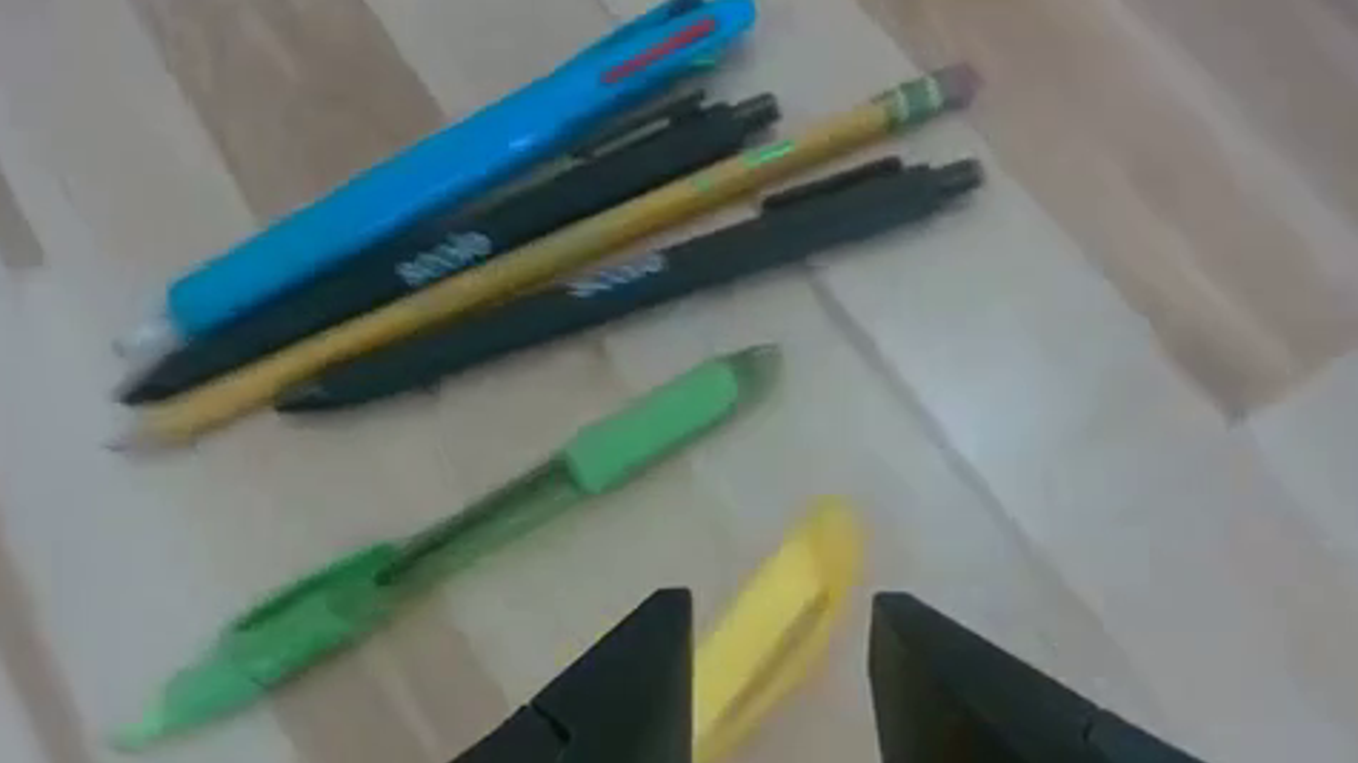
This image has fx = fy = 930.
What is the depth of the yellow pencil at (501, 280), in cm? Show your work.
Real size: about 19.1 cm
Edges: (120, 442), (973, 80)
Size in the image = sqrt((973 - 120)^2 + (442 - 80)^2) = 927 px
Depth = focal length * real size / size in the image = 930 * 19.1 / 927 = 19.2 cm
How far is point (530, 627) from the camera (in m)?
0.173
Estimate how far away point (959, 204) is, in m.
0.186
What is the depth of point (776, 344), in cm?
17.8
